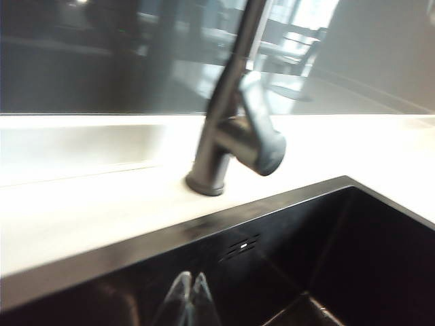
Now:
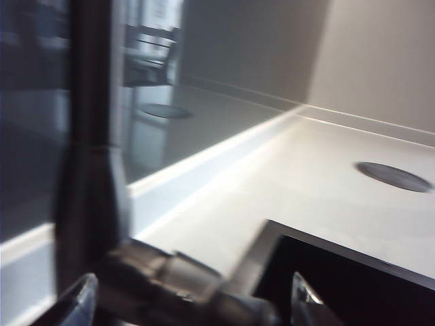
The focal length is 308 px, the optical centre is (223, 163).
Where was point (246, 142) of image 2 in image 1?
[351, 123]
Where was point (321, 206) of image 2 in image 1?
[407, 187]
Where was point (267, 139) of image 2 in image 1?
[377, 130]
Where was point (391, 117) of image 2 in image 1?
out of view
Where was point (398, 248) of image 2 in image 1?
out of view
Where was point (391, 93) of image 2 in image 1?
out of view
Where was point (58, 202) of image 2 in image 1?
[213, 86]
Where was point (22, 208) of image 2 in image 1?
[188, 103]
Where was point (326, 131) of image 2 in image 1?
out of view
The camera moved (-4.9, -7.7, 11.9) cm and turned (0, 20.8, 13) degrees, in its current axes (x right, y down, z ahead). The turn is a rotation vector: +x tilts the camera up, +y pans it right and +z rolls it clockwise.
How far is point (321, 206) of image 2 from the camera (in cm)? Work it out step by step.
In image 1: (407, 187)
Lens distortion: small
Without the rotation = (407, 187) rotated by (0, -20.8, -13) degrees = (279, 159)
Shift in y = 159 - 206 = -47 px
Pixels from centre = 159 - 163 = -4 px
Depth = (focal length × move down - pixels from centre × move ahead) / shift = (308 × (-7.7) - (-4) × 11.9) / (-47) = (-2371.6 - (-47.6)) / (-47) = -2324 / (-47) = 49.4 cm
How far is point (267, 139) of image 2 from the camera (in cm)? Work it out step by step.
In image 1: (377, 130)
Lens distortion: small
Without the rotation = (377, 130) rotated by (0, -20.8, -13) degrees = (245, 115)
Shift in y = 115 - 139 = -24 px
Pixels from centre = 115 - 163 = -48 px
Depth = (focal length × move down - pixels from centre × move ahead) / shift = (308 × (-7.7) - (-48) × 11.9) / (-24) = (-2371.6 - (-571.2)) / (-24) = -1800.4 / (-24) = 75.0 cm
